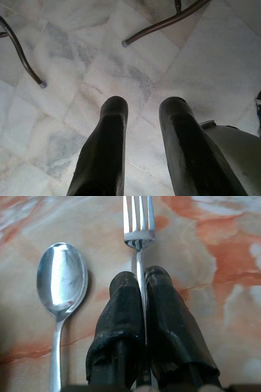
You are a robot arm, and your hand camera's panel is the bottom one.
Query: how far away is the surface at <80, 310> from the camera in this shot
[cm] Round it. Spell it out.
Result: thirteen centimetres
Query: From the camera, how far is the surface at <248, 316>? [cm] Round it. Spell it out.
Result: eleven centimetres
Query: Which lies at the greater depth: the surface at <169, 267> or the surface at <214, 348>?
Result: the surface at <169, 267>
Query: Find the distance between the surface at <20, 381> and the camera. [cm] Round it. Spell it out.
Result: eleven centimetres
